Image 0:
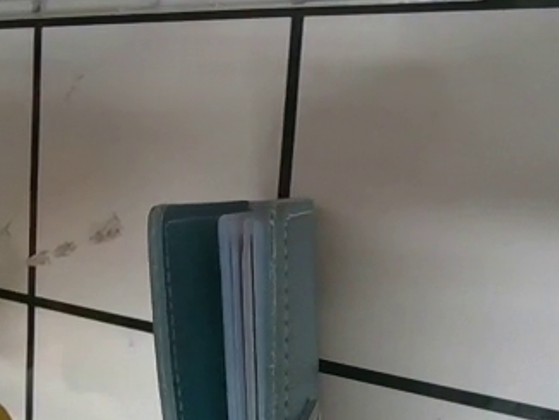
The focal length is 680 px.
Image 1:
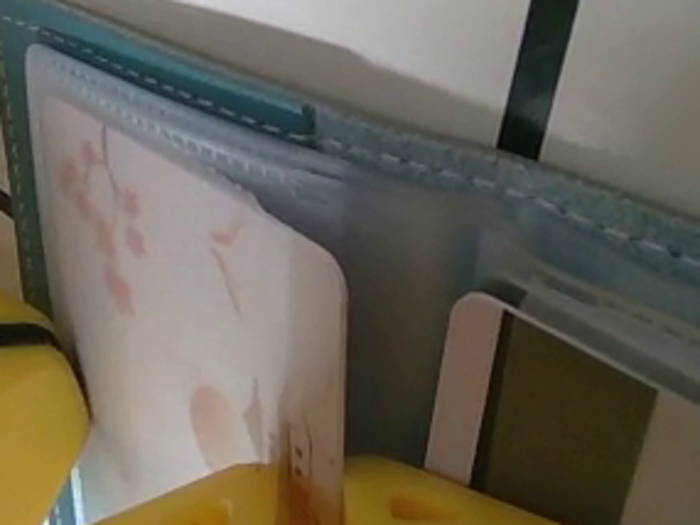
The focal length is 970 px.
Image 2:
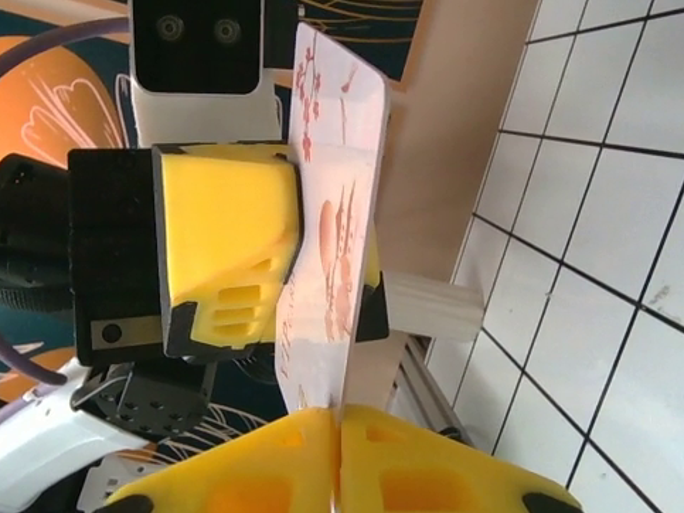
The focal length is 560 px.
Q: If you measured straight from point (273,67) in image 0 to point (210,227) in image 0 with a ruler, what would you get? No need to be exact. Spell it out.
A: Eighty millimetres.
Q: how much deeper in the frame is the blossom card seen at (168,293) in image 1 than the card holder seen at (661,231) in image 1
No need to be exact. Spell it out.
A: Thirty-six millimetres.
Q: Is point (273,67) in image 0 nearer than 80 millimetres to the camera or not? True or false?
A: False.
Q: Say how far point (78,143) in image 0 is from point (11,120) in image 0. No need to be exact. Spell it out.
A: Thirty-four millimetres.
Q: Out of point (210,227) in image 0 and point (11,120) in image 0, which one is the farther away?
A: Point (11,120) in image 0.
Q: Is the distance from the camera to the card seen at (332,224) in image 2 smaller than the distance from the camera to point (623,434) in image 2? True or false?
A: True.
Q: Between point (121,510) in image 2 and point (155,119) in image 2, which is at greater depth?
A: Point (155,119) in image 2.
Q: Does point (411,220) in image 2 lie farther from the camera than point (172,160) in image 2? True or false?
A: True.
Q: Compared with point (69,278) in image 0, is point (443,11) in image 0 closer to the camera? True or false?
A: True.
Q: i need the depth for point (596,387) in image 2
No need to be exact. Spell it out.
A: Three hundred ninety-eight millimetres.
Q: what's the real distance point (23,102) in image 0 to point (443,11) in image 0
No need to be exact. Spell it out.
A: One hundred forty-eight millimetres.
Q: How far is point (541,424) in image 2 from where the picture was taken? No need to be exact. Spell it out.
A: Four hundred fifty-one millimetres.
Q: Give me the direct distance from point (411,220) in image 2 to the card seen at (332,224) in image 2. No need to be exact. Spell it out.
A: Six hundred forty-five millimetres.
